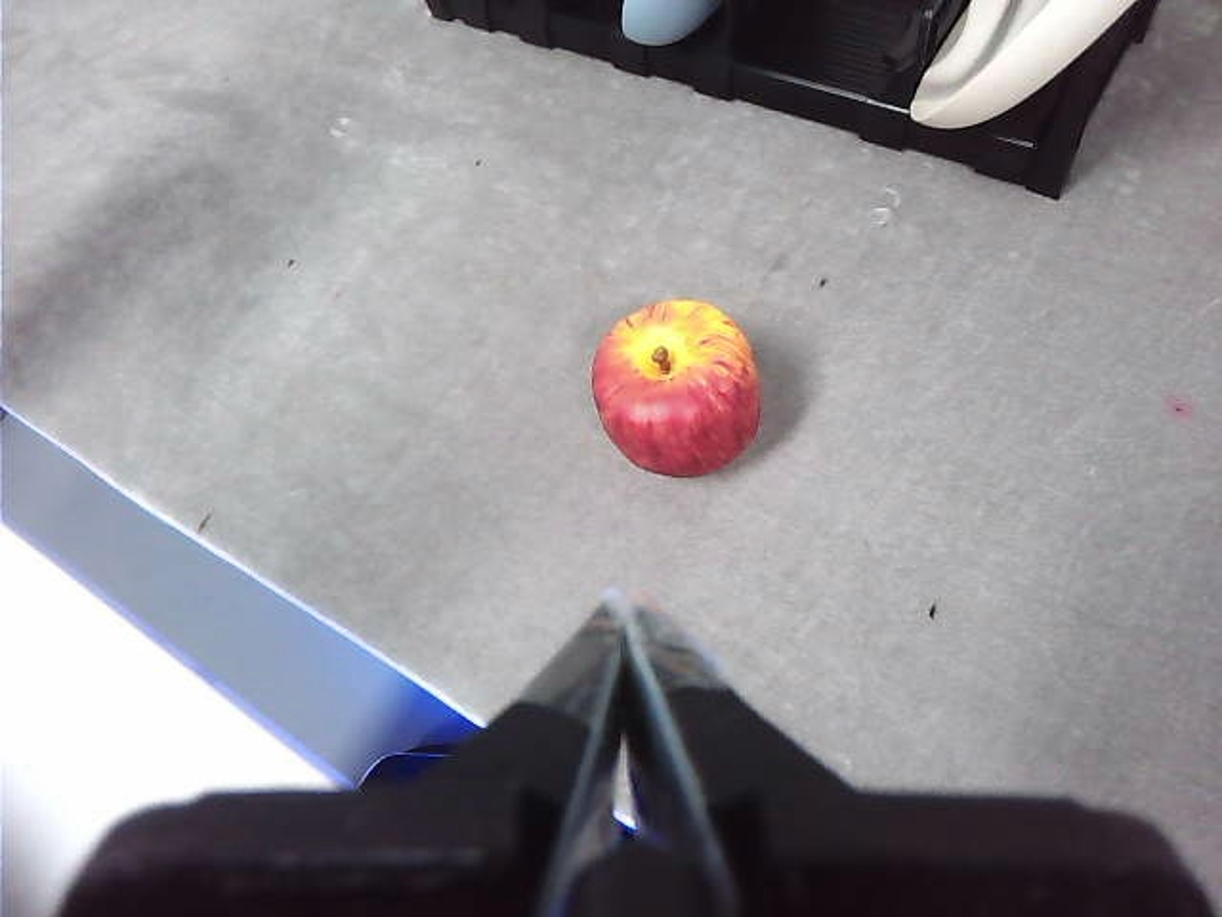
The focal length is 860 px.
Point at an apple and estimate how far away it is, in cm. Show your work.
Pixel: (678, 388)
Edge pixels: (655, 302), (699, 477)
Size in the image = sqrt((699 - 655)^2 + (477 - 302)^2) = 180 px
Real size ≈ 7.5 cm
Depth = focal length * real size / size in the image = 860 * 7.5 / 180 = 35.8 cm
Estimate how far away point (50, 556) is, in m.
0.450
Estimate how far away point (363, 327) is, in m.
0.466
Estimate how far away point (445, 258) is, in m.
0.474
